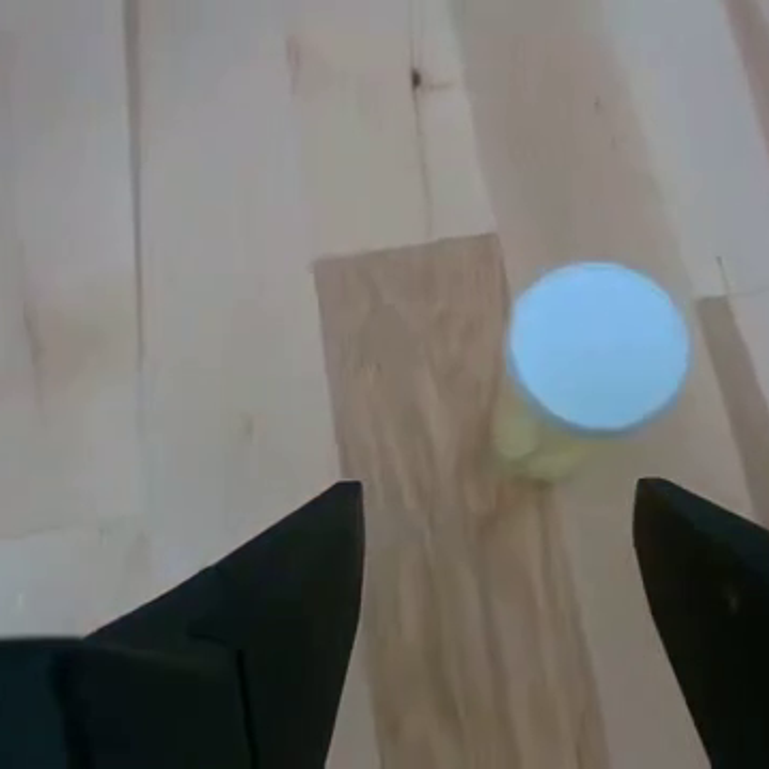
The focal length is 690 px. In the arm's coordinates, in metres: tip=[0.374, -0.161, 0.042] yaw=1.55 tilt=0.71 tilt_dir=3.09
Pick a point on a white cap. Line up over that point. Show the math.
White cap: pixel (597, 351)
Going straight down, the gripper lands at: (485, 550)
Error right in the picture: about 0.013 m
Error up in the picture: about 0.020 m
Picture right, in the arm's axes = (cos(yaw), sin(yaw)) = (cos(1.55), sin(1.55)) = (0.021, 1.000)
Picture up, in the arm's axes = (-sin(yaw), cos(yaw)) = (-1.000, 0.021)
Move = error right * picture right + error up * picture up = 0.013 * (0.021, 1.000) + 0.020 * (-1.000, 0.021) = (-0.020, 0.013) m
Goal = tip + move = (0.374, -0.161) + (-0.020, 0.013) = (0.354, -0.148) m
Distance to move = sqrt((-0.020)^2 + 0.013^2) = 0.024 m
Lined up to begin with (within 0.02 m)? 0.024 >= 0.02, so no
